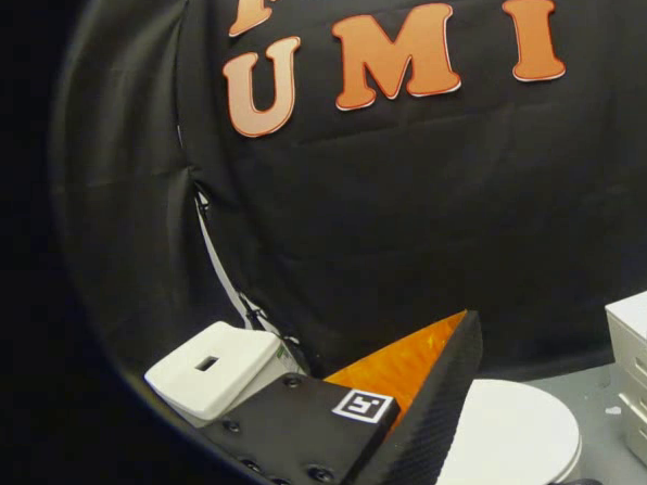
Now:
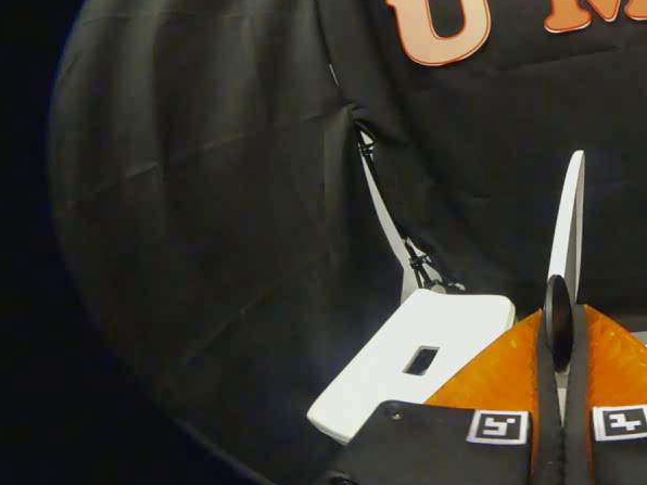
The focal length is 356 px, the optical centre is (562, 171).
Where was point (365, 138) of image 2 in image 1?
[201, 198]
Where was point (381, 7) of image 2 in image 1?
[219, 76]
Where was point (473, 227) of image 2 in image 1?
[294, 290]
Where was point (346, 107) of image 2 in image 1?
[187, 168]
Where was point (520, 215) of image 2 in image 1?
[327, 280]
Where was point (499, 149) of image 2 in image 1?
[303, 216]
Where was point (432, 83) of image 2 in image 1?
[251, 152]
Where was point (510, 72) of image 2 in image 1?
[309, 144]
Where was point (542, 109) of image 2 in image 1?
[333, 179]
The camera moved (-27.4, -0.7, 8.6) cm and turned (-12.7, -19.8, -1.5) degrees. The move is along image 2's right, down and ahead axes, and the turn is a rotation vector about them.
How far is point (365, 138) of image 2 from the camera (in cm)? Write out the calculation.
Same point in image 1: (201, 198)
Lens distortion: too large to triangulate
Estimated depth ≈ 107.8 cm
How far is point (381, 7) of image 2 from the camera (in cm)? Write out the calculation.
Same point in image 1: (219, 76)
Lens distortion: too large to triangulate
Estimated depth ≈ 89.4 cm
